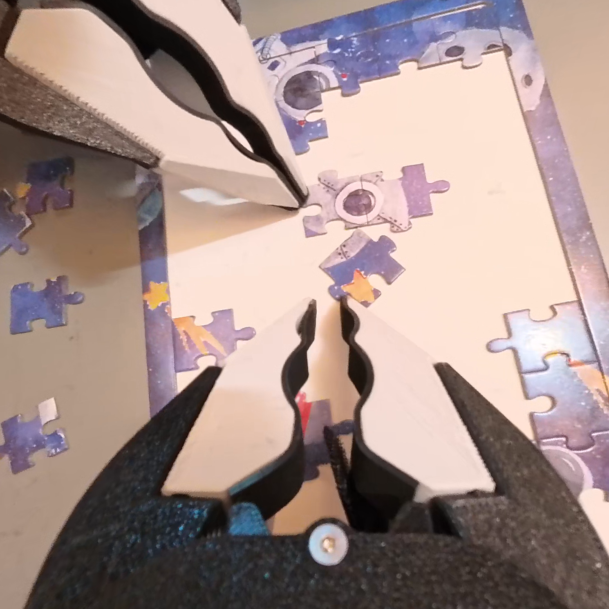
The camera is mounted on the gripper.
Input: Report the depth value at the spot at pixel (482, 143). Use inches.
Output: 6.4in
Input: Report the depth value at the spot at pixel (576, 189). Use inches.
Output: 5.8in
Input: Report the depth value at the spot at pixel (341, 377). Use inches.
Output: 5.8in
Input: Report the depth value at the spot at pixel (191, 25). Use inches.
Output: 4.8in
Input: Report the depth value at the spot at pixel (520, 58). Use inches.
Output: 6.6in
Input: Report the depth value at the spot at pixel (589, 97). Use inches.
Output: 6.1in
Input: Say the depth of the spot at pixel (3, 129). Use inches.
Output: 8.9in
